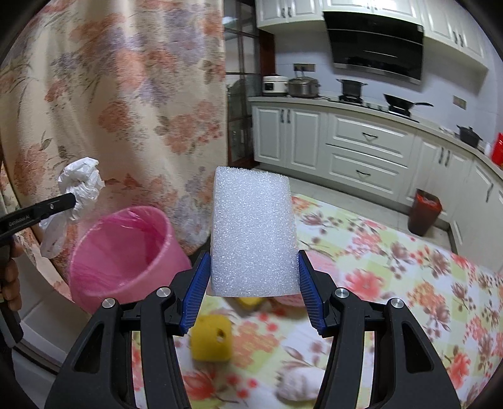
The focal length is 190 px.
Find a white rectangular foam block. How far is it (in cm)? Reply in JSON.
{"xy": [253, 233], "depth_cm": 10.9}
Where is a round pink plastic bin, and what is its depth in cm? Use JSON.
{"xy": [126, 252], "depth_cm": 40.3}
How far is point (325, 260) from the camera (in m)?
0.28
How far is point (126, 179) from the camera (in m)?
0.38
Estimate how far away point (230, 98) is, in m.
1.77
